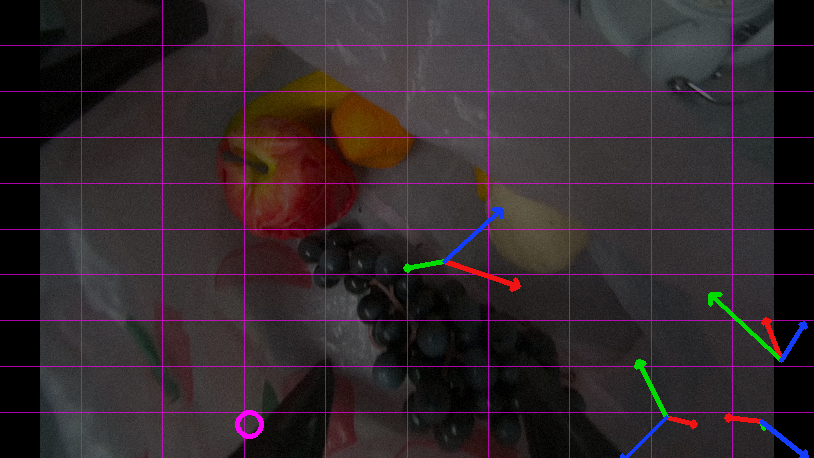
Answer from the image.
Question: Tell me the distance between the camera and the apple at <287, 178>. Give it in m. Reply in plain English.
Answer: The distance from the camera to the apple at <287, 178> is 0.135 meters.

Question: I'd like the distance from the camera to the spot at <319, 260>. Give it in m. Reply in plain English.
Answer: Measured from the camera, the spot at <319, 260> is 0.169 meters away.

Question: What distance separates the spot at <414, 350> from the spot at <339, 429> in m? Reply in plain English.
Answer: A string stretched from the spot at <414, 350> to the spot at <339, 429> would measure 0.082 meters.

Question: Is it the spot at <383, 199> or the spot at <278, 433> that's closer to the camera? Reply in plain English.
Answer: Comparing the spot at <383, 199> and the spot at <278, 433>, the smaller distance from the camera belongs to the spot at <278, 433>.

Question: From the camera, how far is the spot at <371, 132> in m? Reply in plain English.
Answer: The distance between the lens and the spot at <371, 132> is 0.152 meters.

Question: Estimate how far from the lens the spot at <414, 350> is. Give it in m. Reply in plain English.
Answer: The scene depth at the spot at <414, 350> is 0.149 meters.

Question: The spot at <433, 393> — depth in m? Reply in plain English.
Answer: In camera coordinates, the spot at <433, 393> has a depth of 0.130 meters.

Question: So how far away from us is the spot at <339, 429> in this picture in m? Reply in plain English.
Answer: The range from the camera to the spot at <339, 429> is 0.178 meters.

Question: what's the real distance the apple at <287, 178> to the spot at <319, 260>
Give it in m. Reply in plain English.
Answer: The estimated distance from the spot at <319, 260> to the apple at <287, 178> is 0.054 meters.

